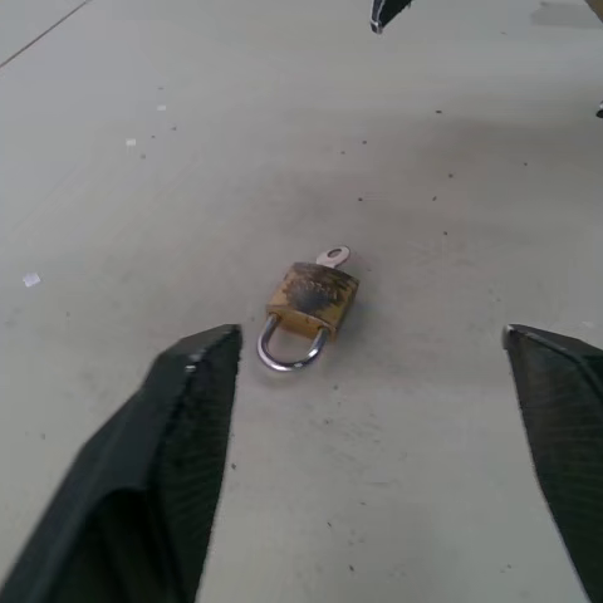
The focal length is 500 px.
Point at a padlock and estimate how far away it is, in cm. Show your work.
Location: (310, 302)
Opposite edges: (276, 291), (341, 324)
Apparent size = √((341 - 276)² + (324 - 291)²) = 73 px
Real size ≈ 2.3 cm
Distance from the camera = focal length × real size / apparent size = 500 × 2.3 / 73 = 15.8 cm
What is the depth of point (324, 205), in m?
0.21
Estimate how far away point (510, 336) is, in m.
0.10
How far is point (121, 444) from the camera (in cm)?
6.2
